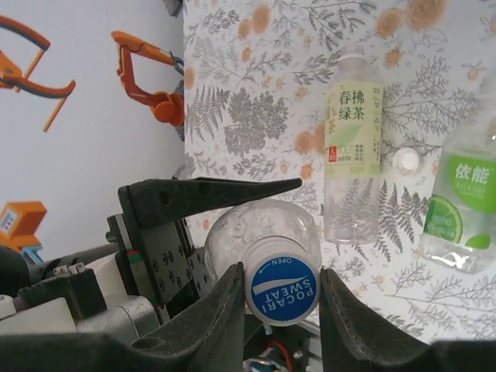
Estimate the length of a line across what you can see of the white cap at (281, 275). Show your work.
Actual span: about 3.3 cm
Edge pixels: (279, 237), (285, 325)
Span in the image = sqrt((285 - 279)^2 + (325 - 237)^2) = 88 px
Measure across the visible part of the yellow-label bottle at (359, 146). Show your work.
Actual span: about 5.8 cm
Edge pixels: (325, 145), (380, 147)
Span in the image = sqrt((380 - 325)^2 + (147 - 145)^2) = 55 px
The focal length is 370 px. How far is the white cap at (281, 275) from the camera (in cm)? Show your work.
Depth = focal length * actual span / span in the image = 370 * 3.3 / 88 = 13.9 cm
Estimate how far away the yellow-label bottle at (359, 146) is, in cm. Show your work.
Depth = focal length * actual span / span in the image = 370 * 5.8 / 55 = 39.0 cm
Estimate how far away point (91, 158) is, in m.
0.681
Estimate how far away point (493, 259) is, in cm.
34.6
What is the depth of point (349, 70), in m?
0.404
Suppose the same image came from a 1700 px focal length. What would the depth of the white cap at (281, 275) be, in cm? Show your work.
Depth = focal length * actual span / span in the image = 1700 * 3.3 / 88 = 63.8 cm
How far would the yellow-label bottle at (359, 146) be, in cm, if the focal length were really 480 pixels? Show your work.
Depth = focal length * actual span / span in the image = 480 * 5.8 / 55 = 50.6 cm
